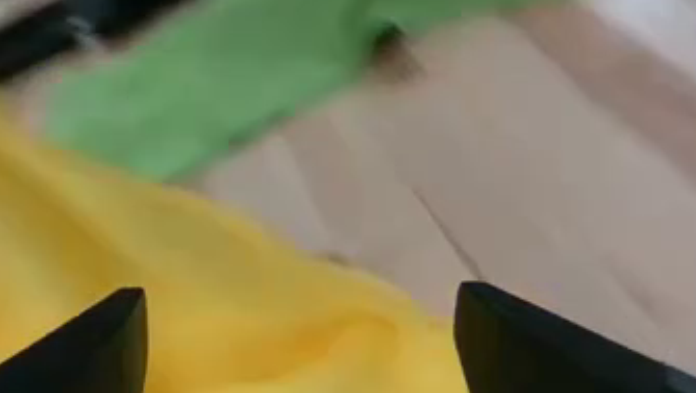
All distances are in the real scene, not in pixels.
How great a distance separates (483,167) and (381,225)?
0.178 ft

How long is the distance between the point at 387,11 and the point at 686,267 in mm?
209

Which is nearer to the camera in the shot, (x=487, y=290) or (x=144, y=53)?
(x=487, y=290)

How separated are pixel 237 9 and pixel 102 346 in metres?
0.356

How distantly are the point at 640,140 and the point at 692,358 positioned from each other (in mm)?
104

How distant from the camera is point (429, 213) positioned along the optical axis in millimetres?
313

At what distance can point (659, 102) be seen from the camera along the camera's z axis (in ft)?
1.066

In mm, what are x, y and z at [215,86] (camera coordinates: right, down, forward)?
(-81, -66, 400)

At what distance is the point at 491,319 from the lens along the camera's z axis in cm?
9.7

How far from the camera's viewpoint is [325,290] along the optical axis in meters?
0.196

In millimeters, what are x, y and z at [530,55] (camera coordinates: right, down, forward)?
(92, -73, 368)

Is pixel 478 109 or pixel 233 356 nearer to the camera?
pixel 233 356

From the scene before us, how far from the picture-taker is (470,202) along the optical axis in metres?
0.313

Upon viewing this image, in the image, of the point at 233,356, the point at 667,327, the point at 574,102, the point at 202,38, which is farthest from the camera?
the point at 202,38

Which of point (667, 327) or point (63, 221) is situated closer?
point (63, 221)

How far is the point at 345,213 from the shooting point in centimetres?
32.5

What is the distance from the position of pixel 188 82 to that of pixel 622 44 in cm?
23.5

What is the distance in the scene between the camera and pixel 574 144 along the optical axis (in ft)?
1.052

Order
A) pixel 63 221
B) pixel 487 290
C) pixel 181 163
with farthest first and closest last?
pixel 181 163, pixel 63 221, pixel 487 290

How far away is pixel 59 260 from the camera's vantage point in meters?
0.169

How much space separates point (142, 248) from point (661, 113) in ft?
0.803

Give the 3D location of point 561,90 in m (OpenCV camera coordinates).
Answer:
(0.100, -0.051, 0.345)

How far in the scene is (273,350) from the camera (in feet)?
0.653
